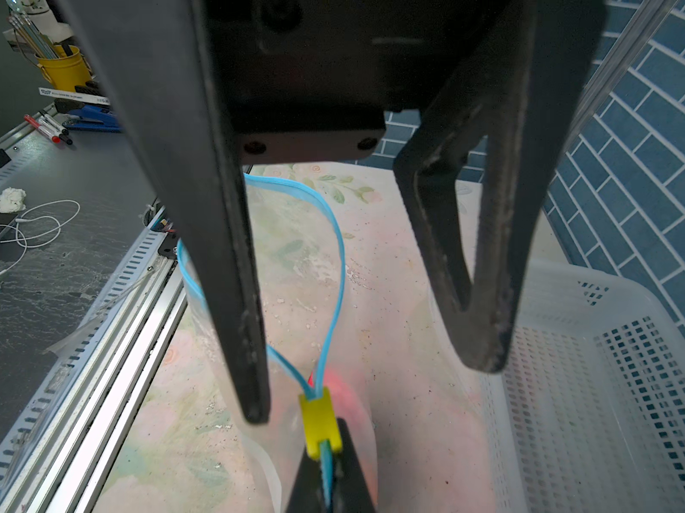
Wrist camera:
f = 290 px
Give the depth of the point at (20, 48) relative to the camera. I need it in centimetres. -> 69.7 cm
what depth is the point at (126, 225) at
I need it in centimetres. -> 53.7 cm
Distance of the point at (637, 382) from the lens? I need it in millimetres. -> 428 mm
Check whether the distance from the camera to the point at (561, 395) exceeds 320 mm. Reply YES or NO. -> YES
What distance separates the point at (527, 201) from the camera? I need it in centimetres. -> 6.4 cm
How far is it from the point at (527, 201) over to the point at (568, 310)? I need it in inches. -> 21.3 in
